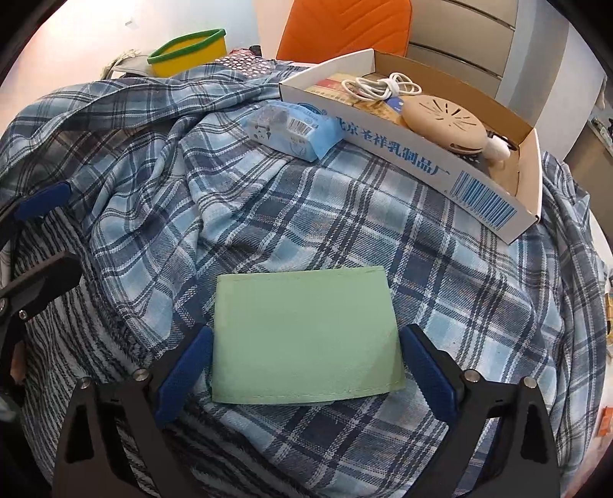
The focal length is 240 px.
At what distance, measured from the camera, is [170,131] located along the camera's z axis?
0.181 meters

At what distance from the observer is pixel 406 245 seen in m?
0.135

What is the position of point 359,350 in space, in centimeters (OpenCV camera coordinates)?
(2.6, 4.4, 10.6)

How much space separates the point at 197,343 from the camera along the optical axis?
92mm

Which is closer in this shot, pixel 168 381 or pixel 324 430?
pixel 168 381

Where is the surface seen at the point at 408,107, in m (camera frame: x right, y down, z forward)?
(0.085, -0.125, 0.152)

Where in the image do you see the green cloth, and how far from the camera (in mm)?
[307, 337], 109 mm

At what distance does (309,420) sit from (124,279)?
15.6cm

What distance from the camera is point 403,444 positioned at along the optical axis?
85 millimetres

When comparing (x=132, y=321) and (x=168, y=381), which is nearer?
(x=168, y=381)

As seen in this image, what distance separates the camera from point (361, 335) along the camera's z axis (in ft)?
0.358

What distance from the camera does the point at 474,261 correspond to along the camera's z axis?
0.373 feet

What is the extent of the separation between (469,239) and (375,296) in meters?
0.087

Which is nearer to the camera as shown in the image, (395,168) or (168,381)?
(168,381)

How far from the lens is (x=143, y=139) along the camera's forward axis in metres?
0.186

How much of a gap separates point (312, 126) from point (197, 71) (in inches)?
10.77

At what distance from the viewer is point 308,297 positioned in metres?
0.119

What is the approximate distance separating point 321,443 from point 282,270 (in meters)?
0.097
